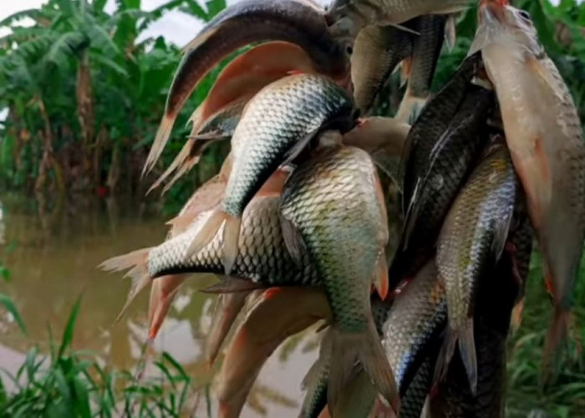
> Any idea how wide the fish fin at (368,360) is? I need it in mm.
Measured across, the fish fin at (368,360) comes to 56 millimeters.
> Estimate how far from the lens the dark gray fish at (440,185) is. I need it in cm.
The depth of the dark gray fish at (440,185) is 107.2 centimeters.
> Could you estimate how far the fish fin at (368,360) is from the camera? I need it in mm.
The fish fin at (368,360) sits 990 millimeters from the camera.
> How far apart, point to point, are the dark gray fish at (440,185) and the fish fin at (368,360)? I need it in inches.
The actual distance between the dark gray fish at (440,185) and the fish fin at (368,360) is close to 6.6 inches.
